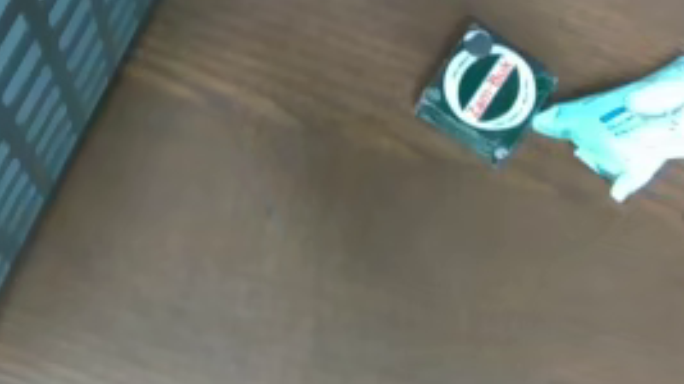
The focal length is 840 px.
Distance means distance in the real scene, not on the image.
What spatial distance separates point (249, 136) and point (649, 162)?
234 millimetres

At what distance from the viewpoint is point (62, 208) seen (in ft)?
1.567

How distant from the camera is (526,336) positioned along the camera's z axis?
1.567 ft

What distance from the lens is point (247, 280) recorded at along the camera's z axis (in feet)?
1.558

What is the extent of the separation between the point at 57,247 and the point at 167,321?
74mm

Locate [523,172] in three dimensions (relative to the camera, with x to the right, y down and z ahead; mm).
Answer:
(112, -12, 505)

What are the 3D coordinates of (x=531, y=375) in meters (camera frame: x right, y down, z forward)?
(0.110, 0.106, 0.472)

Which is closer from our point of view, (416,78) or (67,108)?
(67,108)

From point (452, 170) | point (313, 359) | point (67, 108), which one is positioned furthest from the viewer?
point (452, 170)

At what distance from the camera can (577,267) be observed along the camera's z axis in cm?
49.2

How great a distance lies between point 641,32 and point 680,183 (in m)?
0.105

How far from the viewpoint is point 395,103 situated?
1.675ft

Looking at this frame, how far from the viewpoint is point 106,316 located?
18.26 inches

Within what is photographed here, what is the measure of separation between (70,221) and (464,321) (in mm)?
230

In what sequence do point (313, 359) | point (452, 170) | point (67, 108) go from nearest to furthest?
1. point (67, 108)
2. point (313, 359)
3. point (452, 170)

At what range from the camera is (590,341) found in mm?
480

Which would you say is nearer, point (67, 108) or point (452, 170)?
point (67, 108)

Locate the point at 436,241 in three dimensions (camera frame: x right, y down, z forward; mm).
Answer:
(57, 30, 489)

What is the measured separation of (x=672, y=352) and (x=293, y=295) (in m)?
0.227

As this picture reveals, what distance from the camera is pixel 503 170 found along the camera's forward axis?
504 millimetres

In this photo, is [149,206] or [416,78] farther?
[416,78]

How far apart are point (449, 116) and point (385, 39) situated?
7.0 centimetres

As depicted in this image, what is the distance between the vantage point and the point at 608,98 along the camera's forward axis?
1.612 feet
